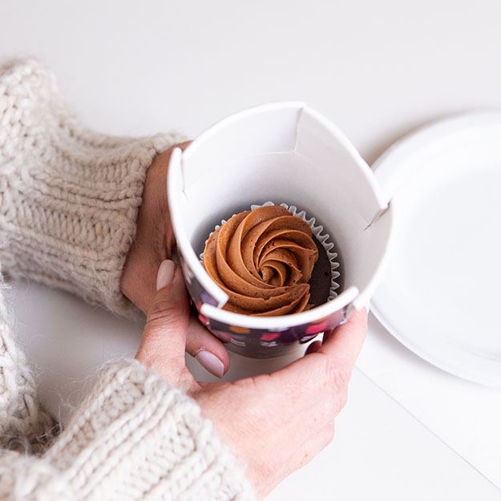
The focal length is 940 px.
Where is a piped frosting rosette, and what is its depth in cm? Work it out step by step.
Pixel: (266, 260)
Opposite edges: (204, 263), (335, 256)
Span in the image = sqrt((335 - 204)^2 + (263 - 256)^2) = 131 px
True span: about 6.7 cm
Depth = focal length * true span / span in the image = 940 * 6.7 / 131 = 48.1 cm
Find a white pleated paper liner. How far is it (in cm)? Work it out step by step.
Pixel: (318, 236)
Opposite edges: (233, 214), (337, 262)
Span in the image = sqrt((337 - 233)^2 + (262 - 214)^2) = 115 px
True span: about 6.0 cm
Depth = focal length * true span / span in the image = 940 * 6.0 / 115 = 49.0 cm
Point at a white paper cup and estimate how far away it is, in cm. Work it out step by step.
Pixel: (290, 177)
Opposite edges: (254, 107), (307, 338)
Span in the image = sqrt((307 - 254)^2 + (338 - 107)^2) = 237 px
True span: about 11.4 cm
Depth = focal length * true span / span in the image = 940 * 11.4 / 237 = 45.2 cm
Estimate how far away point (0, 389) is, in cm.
49.1
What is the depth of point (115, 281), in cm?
54.9
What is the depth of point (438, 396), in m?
0.56
